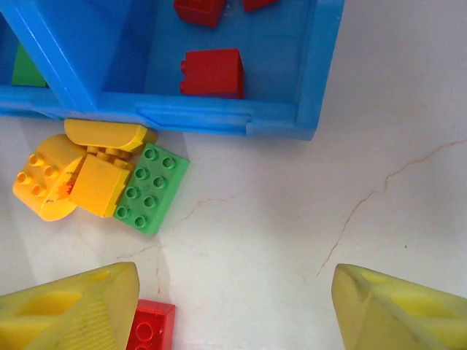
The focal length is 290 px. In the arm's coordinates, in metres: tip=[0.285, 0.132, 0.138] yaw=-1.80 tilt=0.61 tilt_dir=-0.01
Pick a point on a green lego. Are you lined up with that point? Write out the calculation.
Green lego: at (149, 191)
Where the gripper would land, going straight down: (260, 240)
Error right in the picture: about -0.081 m
Error up in the picture: about 0.035 m
Picture right, in the arm's axes = (cos(yaw), sin(yaw)) = (cos(-1.80), sin(-1.80)) = (-0.227, -0.974)
Picture up, in the arm's axes = (-sin(yaw), cos(yaw)) = (0.974, -0.227)
Move = error right * picture right + error up * picture up = -0.081 * (-0.227, -0.974) + 0.035 * (0.974, -0.227) = (0.052, 0.071) m
Target = tip + move = (0.285, 0.132) + (0.052, 0.071) = (0.337, 0.203) m
Distance to move = sqrt(0.052^2 + 0.071^2) = 0.088 m
Lined up (within 0.02 m)? 0.088 >= 0.02, so no
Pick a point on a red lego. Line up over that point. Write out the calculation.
Red lego: at (214, 73)
Where the gripper would land, going straight down: (260, 240)
Error right in the picture: about -0.029 m
Error up in the picture: about 0.116 m
Picture right, in the arm's axes = (cos(yaw), sin(yaw)) = (cos(-1.80), sin(-1.80)) = (-0.227, -0.974)
Picture up, in the arm's axes = (-sin(yaw), cos(yaw)) = (0.974, -0.227)
Move = error right * picture right + error up * picture up = -0.029 * (-0.227, -0.974) + 0.116 * (0.974, -0.227) = (0.120, 0.002) m
Target = tip + move = (0.285, 0.132) + (0.120, 0.002) = (0.405, 0.134) m
Distance to move = sqrt(0.120^2 + 0.002^2) = 0.120 m
Lined up to begin with (within 0.02 m)? 0.120 >= 0.02, so no
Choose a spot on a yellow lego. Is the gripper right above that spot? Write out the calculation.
Yellow lego: at (44, 182)
Where the gripper would land, going straight down: (260, 240)
Error right in the picture: about -0.155 m
Error up in the picture: about 0.041 m
Picture right, in the arm's axes = (cos(yaw), sin(yaw)) = (cos(-1.80), sin(-1.80)) = (-0.227, -0.974)
Picture up, in the arm's axes = (-sin(yaw), cos(yaw)) = (0.974, -0.227)
Move = error right * picture right + error up * picture up = -0.155 * (-0.227, -0.974) + 0.041 * (0.974, -0.227) = (0.075, 0.142) m
Target = tip + move = (0.285, 0.132) + (0.075, 0.142) = (0.360, 0.274) m
Distance to move = sqrt(0.075^2 + 0.142^2) = 0.161 m
Lined up (within 0.02 m)? 0.161 >= 0.02, so no
